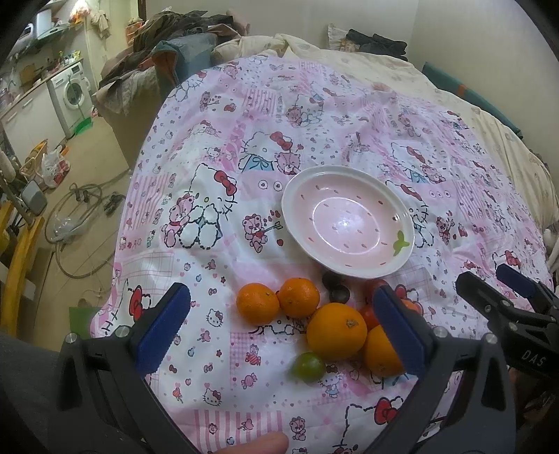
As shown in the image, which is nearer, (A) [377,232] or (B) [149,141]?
(A) [377,232]

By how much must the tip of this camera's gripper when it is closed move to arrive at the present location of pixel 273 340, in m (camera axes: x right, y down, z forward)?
(-0.007, 0.084, 0.067)

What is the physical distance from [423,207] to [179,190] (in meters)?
0.406

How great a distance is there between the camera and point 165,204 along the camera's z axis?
0.281 metres

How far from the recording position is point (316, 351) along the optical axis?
0.180 metres

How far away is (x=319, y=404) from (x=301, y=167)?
0.333m

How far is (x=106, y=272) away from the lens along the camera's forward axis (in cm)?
68.1

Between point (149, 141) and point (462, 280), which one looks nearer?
point (462, 280)

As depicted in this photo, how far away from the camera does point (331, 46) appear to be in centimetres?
112.2

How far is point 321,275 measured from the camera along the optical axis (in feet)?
0.812

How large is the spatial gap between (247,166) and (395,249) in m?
0.258

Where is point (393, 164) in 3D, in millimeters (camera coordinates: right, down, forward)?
(238, -126, 398)

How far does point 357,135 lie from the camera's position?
0.417 meters

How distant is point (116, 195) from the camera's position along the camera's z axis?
911mm

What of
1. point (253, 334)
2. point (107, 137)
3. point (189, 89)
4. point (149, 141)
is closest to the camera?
point (253, 334)

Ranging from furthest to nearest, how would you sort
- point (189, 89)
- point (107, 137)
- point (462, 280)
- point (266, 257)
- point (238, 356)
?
point (107, 137) → point (189, 89) → point (266, 257) → point (238, 356) → point (462, 280)

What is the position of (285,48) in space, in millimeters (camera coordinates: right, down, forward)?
(21, -821, 758)

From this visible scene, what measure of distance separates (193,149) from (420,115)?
28.00 inches

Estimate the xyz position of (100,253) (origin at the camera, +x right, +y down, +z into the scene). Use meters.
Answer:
(-0.823, 0.133, 0.724)

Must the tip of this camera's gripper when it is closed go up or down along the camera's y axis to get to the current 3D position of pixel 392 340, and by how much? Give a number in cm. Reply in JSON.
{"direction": "down", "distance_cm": 1.8}

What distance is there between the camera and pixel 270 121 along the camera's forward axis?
452 mm

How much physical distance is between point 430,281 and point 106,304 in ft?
1.502

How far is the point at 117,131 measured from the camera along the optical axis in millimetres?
635

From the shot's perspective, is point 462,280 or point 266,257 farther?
point 266,257

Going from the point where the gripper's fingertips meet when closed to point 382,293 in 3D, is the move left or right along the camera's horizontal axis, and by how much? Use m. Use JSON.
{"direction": "right", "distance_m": 0.051}

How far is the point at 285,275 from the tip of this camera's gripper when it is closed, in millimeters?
116

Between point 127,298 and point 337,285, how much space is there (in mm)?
260
